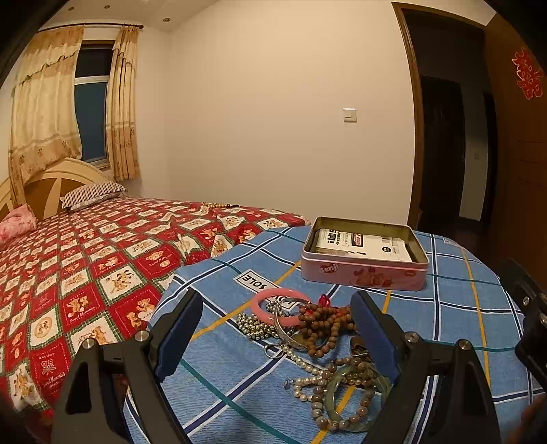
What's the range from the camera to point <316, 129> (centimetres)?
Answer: Looks like 130.0 cm.
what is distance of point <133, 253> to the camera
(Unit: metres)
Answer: Somewhere near 0.385 m.
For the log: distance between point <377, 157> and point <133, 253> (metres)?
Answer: 1.375 m or so.
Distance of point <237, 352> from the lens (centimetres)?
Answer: Point <237, 352> sits about 18.6 cm away.
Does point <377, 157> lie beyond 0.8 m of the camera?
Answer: yep
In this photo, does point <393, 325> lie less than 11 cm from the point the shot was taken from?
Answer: yep
